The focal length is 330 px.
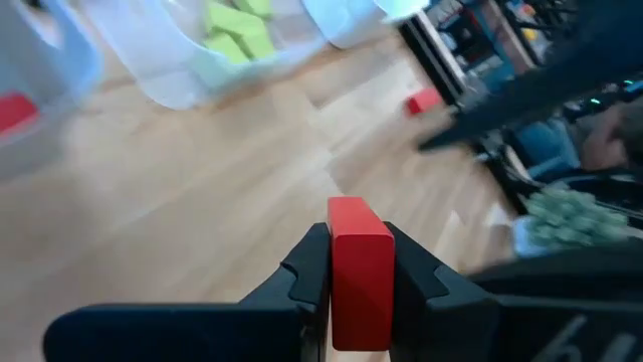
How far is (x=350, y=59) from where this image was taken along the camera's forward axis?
44.2 cm

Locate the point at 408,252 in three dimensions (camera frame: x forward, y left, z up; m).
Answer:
(0.083, -0.022, -0.018)

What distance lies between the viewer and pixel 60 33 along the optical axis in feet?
0.513

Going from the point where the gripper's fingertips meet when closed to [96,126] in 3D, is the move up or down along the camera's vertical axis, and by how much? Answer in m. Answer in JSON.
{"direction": "up", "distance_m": 0.057}

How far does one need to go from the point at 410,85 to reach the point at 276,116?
0.301m

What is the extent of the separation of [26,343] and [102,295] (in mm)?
35

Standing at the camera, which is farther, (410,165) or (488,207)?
(488,207)

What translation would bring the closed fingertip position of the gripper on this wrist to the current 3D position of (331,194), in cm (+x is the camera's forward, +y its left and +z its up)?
(21.6, 0.3, 0.8)

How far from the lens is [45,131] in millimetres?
191

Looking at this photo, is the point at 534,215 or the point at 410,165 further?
the point at 534,215

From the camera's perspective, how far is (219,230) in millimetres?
238

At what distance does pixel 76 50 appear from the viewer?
0.503 feet

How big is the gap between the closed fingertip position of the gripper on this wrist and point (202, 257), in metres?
0.151

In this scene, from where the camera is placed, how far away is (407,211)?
398 mm

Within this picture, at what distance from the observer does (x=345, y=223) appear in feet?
0.290

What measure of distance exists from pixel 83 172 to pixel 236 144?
11.0cm

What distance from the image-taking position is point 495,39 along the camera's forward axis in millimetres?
1397

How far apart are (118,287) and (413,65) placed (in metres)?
0.544

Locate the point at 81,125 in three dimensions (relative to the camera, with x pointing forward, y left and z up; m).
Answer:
(0.205, 0.154, 0.037)

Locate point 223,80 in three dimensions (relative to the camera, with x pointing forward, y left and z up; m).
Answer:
(0.260, 0.080, 0.082)

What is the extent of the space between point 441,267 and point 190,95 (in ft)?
0.819

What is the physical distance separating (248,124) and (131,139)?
97 mm

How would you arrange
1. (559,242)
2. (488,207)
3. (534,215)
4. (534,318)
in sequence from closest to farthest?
1. (534,318)
2. (559,242)
3. (534,215)
4. (488,207)

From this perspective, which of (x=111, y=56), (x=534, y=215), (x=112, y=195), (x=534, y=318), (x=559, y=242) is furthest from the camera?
(x=534, y=215)

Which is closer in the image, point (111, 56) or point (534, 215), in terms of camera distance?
point (111, 56)

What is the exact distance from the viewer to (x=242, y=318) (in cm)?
3.5

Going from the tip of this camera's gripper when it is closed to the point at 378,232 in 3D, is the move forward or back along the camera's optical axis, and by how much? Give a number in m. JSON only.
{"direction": "back", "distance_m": 0.029}
